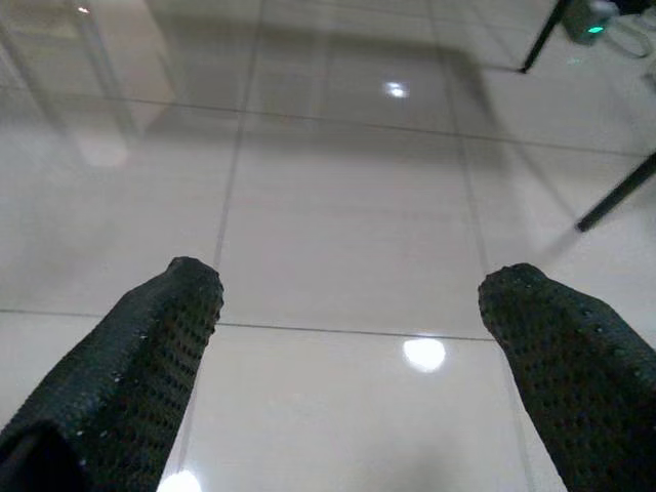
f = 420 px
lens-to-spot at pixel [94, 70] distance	103.0 centimetres
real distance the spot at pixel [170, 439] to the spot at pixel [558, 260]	98.1 centimetres
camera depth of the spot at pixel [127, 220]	84.2 centimetres
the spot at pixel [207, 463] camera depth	62.7 centimetres
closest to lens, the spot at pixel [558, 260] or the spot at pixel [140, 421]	The spot at pixel [140, 421]
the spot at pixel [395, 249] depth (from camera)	86.6 centimetres
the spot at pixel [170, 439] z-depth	7.5 centimetres
